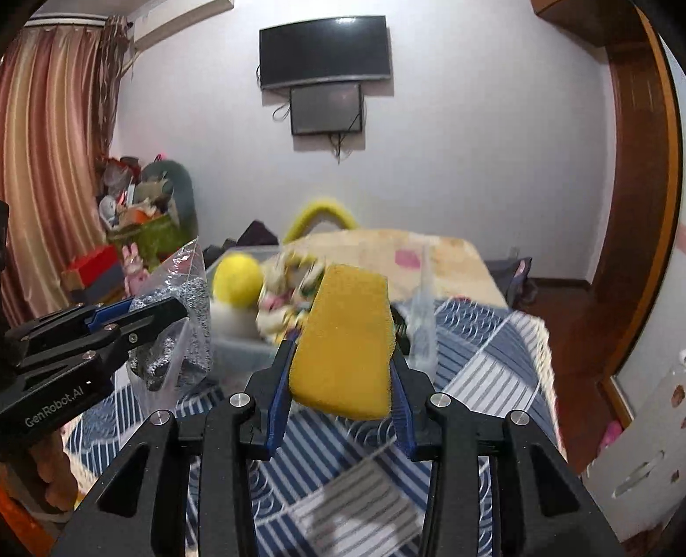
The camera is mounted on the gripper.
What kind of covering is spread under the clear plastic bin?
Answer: A patterned cloth
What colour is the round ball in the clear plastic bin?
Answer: Yellow
What depth does the camera see point column 347, row 167 at?
Answer: around 4.8 ft
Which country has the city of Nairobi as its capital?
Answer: Kenya
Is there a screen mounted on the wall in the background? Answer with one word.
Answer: Yes
